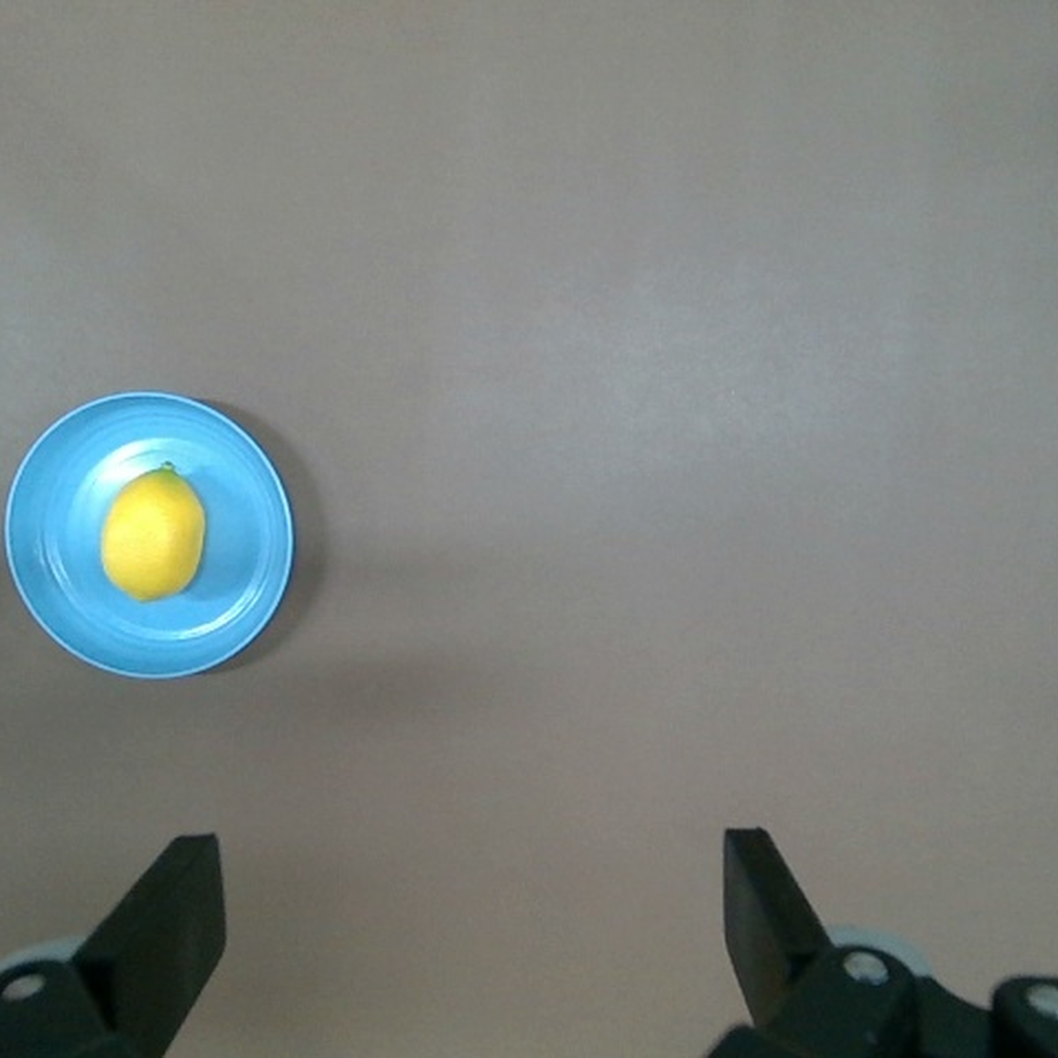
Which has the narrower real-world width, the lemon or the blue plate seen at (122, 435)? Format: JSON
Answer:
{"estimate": "lemon"}
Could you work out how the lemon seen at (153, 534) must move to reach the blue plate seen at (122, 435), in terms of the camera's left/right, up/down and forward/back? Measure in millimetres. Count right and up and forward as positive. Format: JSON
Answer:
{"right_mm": -43, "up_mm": 70, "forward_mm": 46}
